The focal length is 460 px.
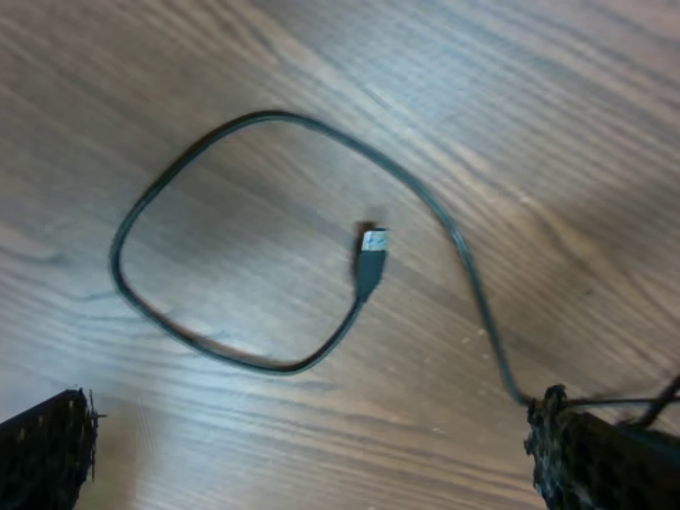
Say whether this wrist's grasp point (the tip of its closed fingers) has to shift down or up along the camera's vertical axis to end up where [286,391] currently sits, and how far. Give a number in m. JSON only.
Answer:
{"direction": "down", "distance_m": 0.055}

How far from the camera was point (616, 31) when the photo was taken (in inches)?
9.59

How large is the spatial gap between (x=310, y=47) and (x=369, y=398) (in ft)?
0.712

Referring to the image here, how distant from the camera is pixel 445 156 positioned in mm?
255

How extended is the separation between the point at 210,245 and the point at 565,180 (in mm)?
206

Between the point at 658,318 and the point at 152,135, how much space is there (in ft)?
1.106

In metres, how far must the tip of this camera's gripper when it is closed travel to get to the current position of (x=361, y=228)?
0.176

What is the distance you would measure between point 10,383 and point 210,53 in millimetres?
228

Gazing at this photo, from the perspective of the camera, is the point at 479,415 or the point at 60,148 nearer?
the point at 60,148

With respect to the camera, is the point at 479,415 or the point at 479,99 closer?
the point at 479,99

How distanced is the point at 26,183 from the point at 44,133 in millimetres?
28

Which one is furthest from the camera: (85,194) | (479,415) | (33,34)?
(479,415)

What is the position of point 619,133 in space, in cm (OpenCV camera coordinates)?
(15.7, -6.8, 26.4)

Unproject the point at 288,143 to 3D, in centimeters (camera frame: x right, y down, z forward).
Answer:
(-2.7, -5.8, 24.0)

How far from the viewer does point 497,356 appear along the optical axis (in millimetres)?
310

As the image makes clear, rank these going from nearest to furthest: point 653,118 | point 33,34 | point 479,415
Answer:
point 33,34 → point 653,118 → point 479,415

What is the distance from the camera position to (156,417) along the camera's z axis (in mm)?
290

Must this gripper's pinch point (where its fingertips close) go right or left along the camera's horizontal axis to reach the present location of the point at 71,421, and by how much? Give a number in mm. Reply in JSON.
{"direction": "left", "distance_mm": 47}

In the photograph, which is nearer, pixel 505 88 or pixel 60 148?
pixel 60 148

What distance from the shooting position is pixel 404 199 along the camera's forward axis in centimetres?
26.0

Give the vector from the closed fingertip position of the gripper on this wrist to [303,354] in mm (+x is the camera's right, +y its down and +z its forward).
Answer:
(-18, 29, 194)

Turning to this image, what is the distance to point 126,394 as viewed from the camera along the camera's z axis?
0.281 meters

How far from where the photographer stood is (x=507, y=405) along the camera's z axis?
32.7 centimetres

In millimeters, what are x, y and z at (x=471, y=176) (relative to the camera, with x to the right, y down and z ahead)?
(73, -44, 261)

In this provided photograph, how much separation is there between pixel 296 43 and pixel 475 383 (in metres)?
0.239

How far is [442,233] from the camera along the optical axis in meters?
0.271

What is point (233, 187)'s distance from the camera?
0.801ft
